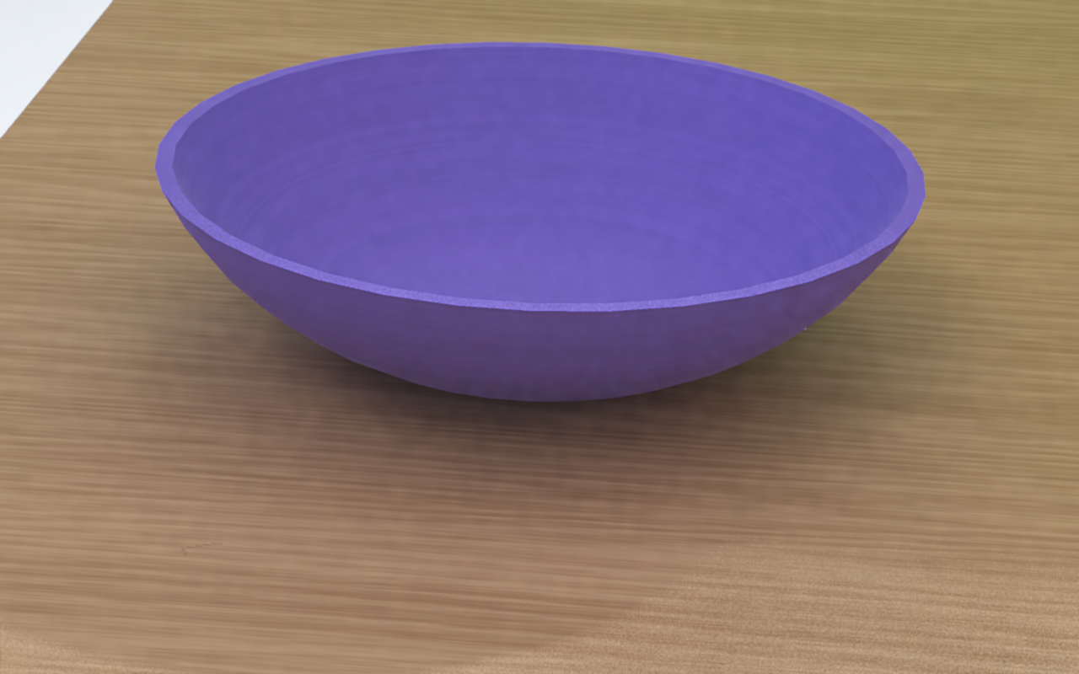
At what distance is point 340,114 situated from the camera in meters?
0.498

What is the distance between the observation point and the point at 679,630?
369mm

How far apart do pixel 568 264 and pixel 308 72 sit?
64mm

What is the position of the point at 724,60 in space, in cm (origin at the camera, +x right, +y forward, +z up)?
(4.5, 61.6, 6.7)

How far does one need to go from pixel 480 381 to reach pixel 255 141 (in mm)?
93

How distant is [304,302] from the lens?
1.338 feet

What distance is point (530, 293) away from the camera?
471 mm

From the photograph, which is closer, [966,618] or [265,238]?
[966,618]

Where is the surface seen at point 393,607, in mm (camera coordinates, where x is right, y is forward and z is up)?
(-21, 372, -40)

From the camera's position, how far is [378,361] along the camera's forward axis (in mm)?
417

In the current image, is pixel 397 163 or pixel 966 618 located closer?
pixel 966 618

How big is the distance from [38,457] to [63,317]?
0.056 metres

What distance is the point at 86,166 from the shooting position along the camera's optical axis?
53.5 cm

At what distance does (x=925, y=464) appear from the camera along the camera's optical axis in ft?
1.380

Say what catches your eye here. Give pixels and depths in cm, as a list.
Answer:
- bowl (539,211): 50.2 cm

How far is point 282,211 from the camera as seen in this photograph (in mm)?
477

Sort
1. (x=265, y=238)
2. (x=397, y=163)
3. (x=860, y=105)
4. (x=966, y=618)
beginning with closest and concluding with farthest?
(x=966, y=618), (x=265, y=238), (x=397, y=163), (x=860, y=105)

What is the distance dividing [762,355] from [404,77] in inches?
3.91
